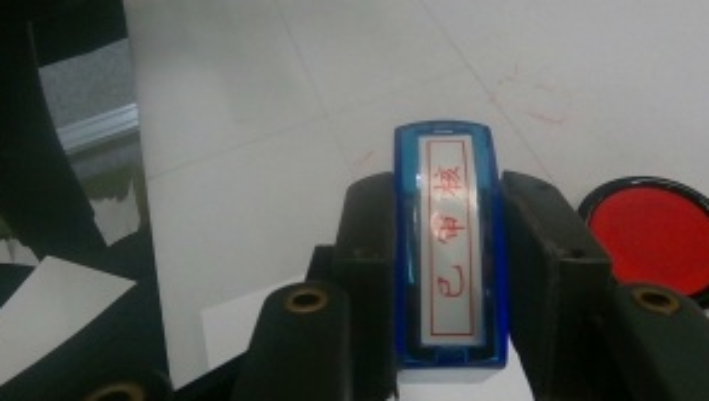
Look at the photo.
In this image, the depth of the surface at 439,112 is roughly 30 centimetres.
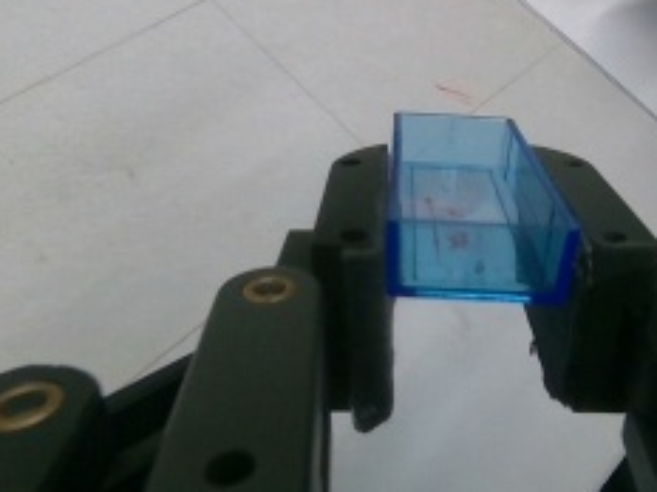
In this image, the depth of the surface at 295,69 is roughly 21 centimetres.
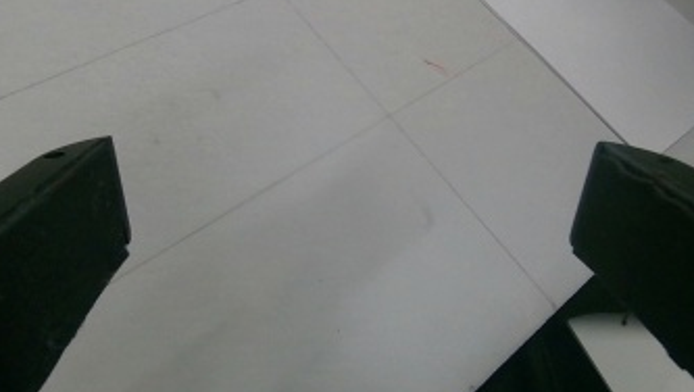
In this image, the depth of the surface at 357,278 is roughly 17 centimetres.
